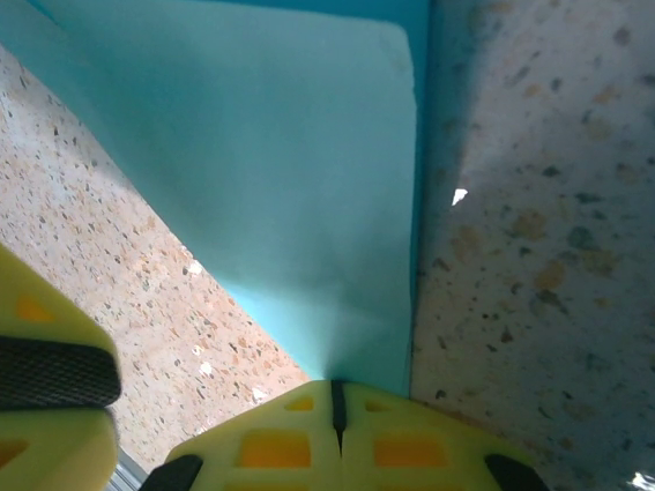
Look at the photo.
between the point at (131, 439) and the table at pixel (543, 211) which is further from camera The point at (131, 439)
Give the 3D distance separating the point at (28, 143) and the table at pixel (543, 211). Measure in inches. 5.7 in
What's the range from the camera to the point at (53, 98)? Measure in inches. 4.5 in
